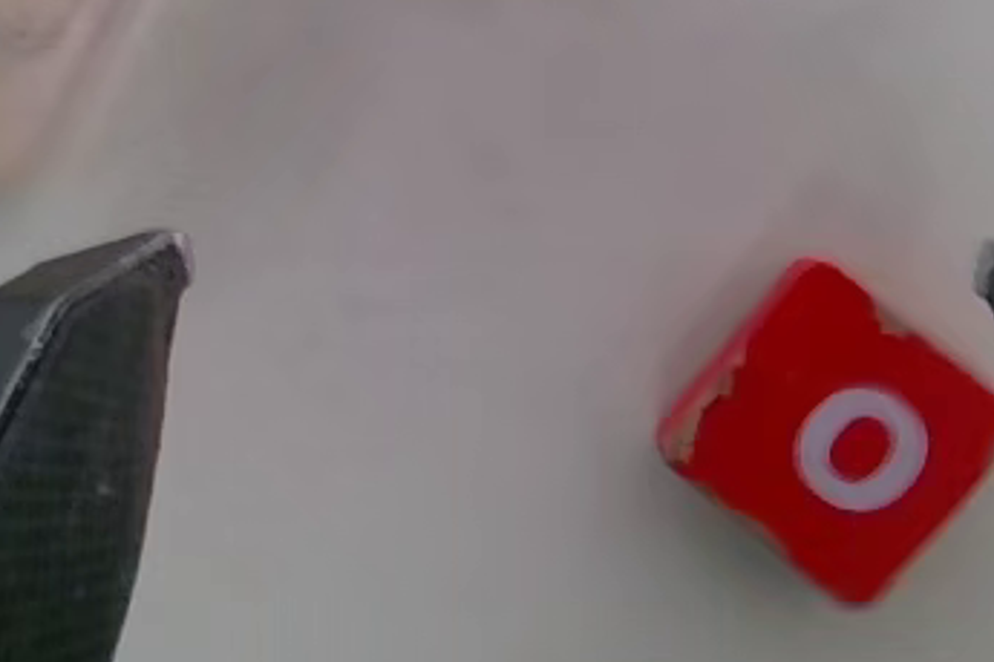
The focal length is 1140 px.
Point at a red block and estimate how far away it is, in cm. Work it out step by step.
Location: (834, 430)
Endpoints: (727, 345), (945, 520)
Apparent size = sqrt((945 - 727)^2 + (520 - 345)^2) = 280 px
Actual size: about 3.2 cm
Distance from the camera = focal length * actual size / apparent size = 1140 * 3.2 / 280 = 13.0 cm
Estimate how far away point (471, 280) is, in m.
0.152
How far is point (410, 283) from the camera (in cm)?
15.3
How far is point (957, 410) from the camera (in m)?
0.134
